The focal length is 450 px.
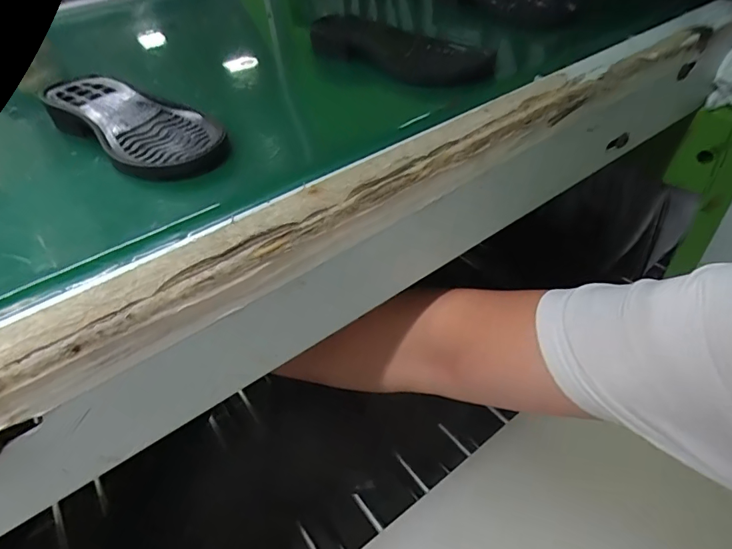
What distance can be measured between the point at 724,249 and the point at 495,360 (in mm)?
313

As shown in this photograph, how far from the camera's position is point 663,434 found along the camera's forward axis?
0.26 m

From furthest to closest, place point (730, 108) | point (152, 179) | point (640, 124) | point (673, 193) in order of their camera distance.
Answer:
point (673, 193) > point (730, 108) > point (640, 124) > point (152, 179)

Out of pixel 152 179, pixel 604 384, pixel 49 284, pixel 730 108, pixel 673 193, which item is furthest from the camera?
pixel 673 193

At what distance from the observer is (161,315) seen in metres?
0.20

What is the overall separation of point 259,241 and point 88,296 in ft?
0.26

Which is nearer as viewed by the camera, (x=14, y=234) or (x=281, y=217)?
(x=281, y=217)

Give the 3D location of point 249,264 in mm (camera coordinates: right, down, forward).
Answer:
(-55, -5, 215)

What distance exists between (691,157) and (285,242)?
46.4cm

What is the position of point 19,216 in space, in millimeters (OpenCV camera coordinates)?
(-210, -35, 275)

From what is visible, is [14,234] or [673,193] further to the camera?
[673,193]

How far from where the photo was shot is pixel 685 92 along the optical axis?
40.9cm

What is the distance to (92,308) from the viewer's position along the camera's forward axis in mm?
198

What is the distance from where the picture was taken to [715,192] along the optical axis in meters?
0.48

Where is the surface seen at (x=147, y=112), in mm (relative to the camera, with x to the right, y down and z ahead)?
(-172, -128, 358)

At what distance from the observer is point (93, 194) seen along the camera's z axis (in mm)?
287

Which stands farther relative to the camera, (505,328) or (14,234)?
(505,328)

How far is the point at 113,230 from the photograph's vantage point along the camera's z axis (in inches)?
9.90

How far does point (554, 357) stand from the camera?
0.27 meters

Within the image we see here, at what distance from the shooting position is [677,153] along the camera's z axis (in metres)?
0.47

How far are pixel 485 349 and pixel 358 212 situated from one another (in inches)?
6.06

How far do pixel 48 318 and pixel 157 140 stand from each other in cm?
17.6

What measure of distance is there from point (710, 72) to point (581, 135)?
7.53 inches
